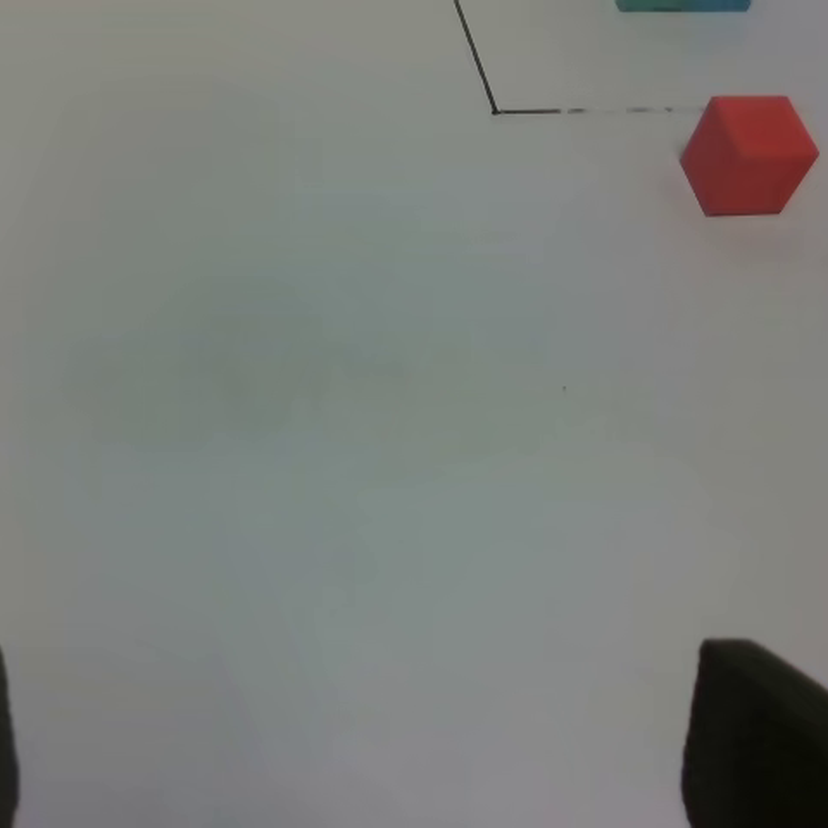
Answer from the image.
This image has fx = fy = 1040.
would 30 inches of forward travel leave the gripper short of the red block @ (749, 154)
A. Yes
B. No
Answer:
B
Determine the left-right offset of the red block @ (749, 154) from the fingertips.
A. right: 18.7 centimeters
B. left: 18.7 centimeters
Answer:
A
